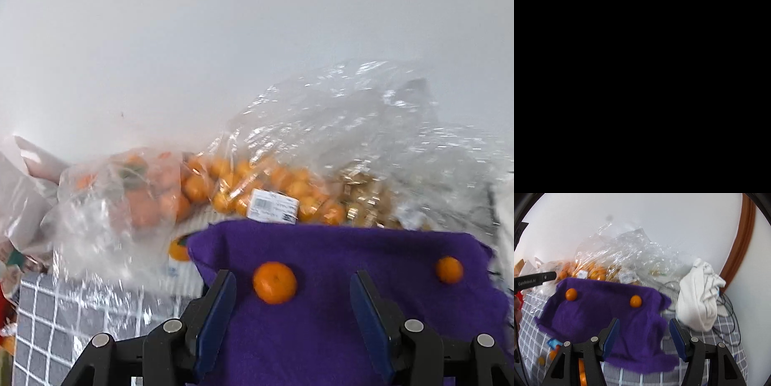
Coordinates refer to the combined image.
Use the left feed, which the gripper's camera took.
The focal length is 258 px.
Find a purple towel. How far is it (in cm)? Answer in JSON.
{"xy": [339, 321], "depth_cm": 24.0}
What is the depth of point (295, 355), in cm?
21.5
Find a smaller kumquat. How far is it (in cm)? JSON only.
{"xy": [450, 269], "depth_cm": 26.2}
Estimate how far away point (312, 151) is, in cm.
32.2
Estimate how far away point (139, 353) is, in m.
0.061
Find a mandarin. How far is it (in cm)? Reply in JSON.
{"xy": [275, 282], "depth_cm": 23.5}
